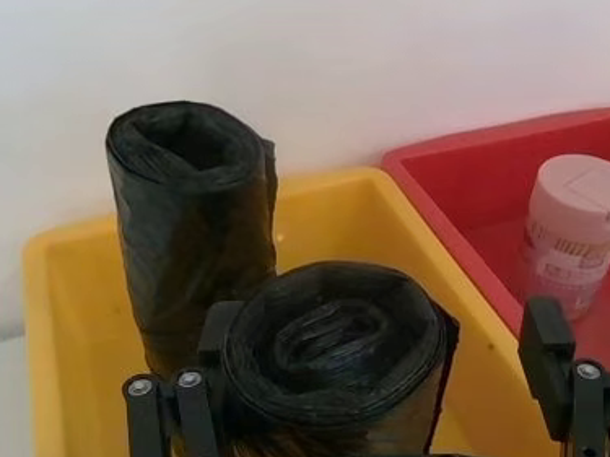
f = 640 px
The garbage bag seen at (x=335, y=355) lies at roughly 14.7 centimeters from the camera.
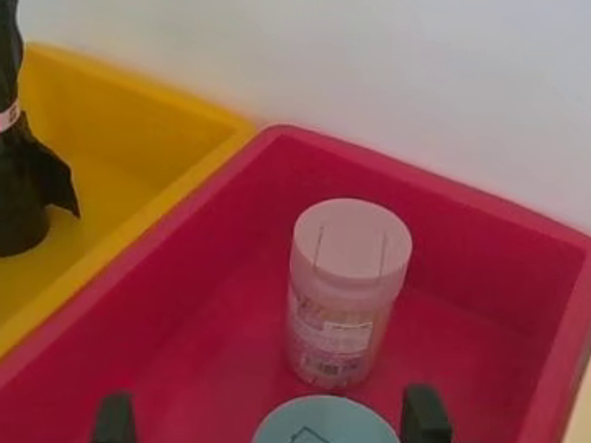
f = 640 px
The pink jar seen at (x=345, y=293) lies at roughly 25.9 centimeters from the camera.
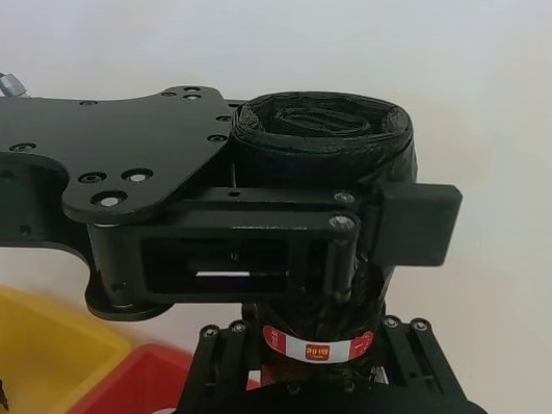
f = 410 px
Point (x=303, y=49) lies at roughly 24.2 centimeters from the camera.
